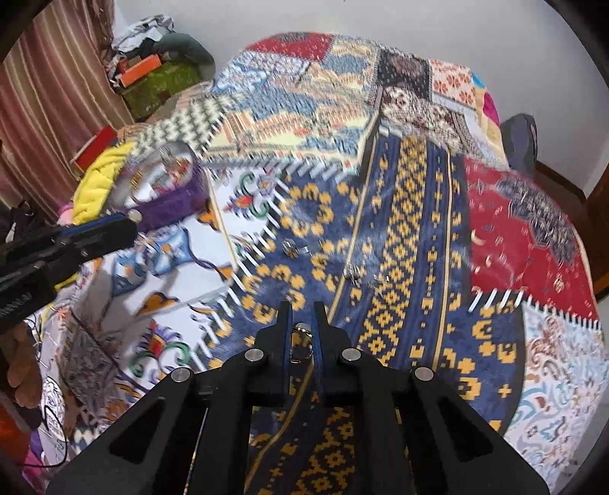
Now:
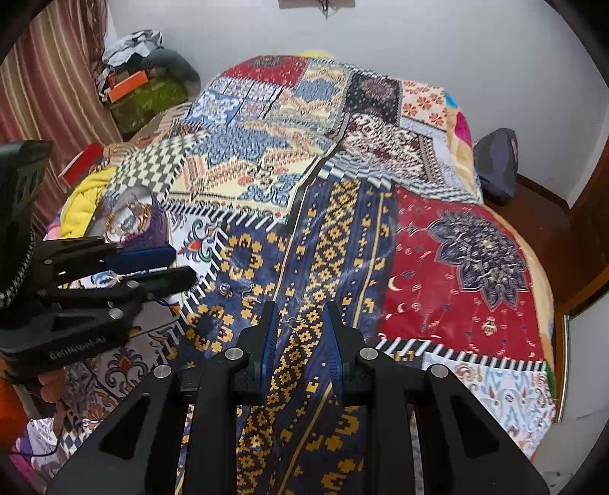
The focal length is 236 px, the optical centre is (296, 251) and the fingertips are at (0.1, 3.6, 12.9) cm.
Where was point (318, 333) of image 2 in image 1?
[407, 292]
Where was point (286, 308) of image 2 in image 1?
[364, 267]
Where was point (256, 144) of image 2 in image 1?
[304, 100]
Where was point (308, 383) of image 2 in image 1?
[411, 348]
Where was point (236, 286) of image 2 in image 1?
[302, 243]
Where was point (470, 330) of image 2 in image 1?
[546, 285]
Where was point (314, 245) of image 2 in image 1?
[391, 196]
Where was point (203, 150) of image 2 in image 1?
[245, 106]
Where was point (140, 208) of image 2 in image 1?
[175, 164]
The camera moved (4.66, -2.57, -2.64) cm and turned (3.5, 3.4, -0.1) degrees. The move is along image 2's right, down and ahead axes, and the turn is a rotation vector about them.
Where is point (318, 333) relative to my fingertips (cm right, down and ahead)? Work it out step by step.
Same point in image 1: (407, 292)
Lens distortion: too large to triangulate
Estimated depth ≈ 16.7 cm
Right of the camera ≈ 1.6 cm
Down from the camera ≈ 6.0 cm
Offset = (right, down, depth) - fingertips = (1.6, 6.0, 16.7) - (0.1, 3.6, 12.9) = (1.5, 2.4, 3.8) cm
Would the fingertips close on that exact spot? no
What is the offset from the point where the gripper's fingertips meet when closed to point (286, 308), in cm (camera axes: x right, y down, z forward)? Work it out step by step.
Same point in image 1: (364, 267)
Lens distortion: small
Without the rotation = (364, 267) rotated by (-3.5, -3.4, 0.1) degrees = (349, 281)
Disparity in x = 349 - 286 = 63 px
Pixels from centre = 349 - 296 = 53 px
Depth = (focal length × move right - pixels from centre × move ahead) / disparity = (236 × 4.66 - 53 × (-2.64)) / 63 = (1099.76 - (-139.92)) / 63 = 1239.68 / 63 = 19.7 cm
Right of the camera ≈ -0.9 cm
Down from the camera ≈ 4.9 cm
Offset = (right, down, depth) - fingertips = (-0.9, 4.9, 19.7) - (0.1, 3.6, 12.9) = (-1.0, 1.3, 6.8) cm
Would the fingertips close on that exact spot? no
